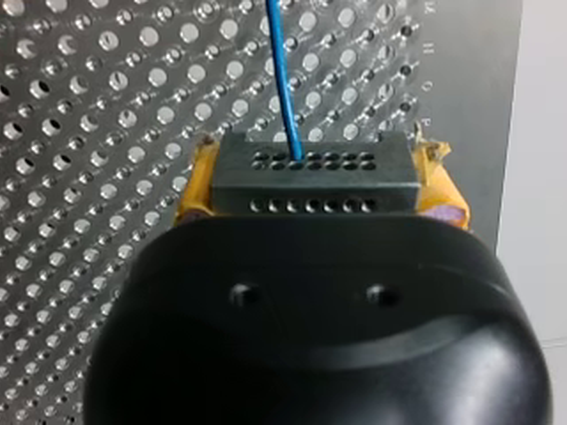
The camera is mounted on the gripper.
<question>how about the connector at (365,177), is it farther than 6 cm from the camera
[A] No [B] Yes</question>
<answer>[B]</answer>
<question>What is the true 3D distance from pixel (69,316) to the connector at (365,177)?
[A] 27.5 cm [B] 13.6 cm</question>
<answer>[A]</answer>
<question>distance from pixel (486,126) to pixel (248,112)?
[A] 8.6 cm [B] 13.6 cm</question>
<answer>[B]</answer>
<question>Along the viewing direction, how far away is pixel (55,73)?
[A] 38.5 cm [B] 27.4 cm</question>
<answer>[B]</answer>
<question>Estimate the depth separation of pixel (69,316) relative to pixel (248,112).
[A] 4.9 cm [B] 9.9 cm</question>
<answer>[A]</answer>
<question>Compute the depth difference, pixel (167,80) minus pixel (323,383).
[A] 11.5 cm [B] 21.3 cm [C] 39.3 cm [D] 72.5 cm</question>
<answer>[B]</answer>
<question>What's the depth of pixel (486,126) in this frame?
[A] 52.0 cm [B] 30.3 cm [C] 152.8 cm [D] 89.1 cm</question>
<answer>[B]</answer>
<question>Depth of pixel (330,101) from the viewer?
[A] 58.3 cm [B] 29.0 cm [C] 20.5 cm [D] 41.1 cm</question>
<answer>[B]</answer>
